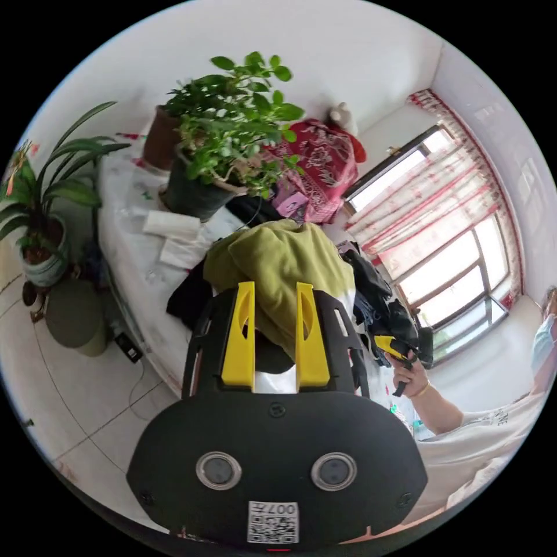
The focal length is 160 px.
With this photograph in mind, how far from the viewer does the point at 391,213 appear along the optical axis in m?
1.850

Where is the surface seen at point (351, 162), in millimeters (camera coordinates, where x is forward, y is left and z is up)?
(1105, -606, 1048)

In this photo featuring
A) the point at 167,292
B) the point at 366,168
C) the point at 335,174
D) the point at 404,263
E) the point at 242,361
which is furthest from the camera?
the point at 404,263

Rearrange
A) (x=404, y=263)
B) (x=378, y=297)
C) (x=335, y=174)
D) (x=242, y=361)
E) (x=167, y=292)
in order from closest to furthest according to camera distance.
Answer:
1. (x=242, y=361)
2. (x=167, y=292)
3. (x=378, y=297)
4. (x=335, y=174)
5. (x=404, y=263)

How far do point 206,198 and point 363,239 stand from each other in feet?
7.561

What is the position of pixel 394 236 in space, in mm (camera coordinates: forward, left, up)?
(1907, -1590, 656)

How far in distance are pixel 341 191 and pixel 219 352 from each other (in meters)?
1.768

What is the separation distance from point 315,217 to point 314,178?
43.8 cm

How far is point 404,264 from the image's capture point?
1.987 meters

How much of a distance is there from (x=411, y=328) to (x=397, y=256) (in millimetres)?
1479

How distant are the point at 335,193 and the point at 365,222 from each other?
100.9 cm

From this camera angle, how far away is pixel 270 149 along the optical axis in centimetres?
110.1

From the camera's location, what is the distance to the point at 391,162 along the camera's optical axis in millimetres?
1402

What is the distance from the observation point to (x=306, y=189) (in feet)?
3.934

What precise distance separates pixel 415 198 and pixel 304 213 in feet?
6.073

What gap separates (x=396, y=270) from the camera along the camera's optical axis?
2076 mm

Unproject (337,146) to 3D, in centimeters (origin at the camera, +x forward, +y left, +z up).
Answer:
(102.2, -47.0, 113.6)

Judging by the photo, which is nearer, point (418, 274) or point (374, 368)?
point (374, 368)

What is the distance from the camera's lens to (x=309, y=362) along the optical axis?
68 millimetres

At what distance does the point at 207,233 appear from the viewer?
0.501 meters

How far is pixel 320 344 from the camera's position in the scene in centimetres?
7.6

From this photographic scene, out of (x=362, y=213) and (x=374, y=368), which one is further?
(x=362, y=213)

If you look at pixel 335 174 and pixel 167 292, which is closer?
pixel 167 292
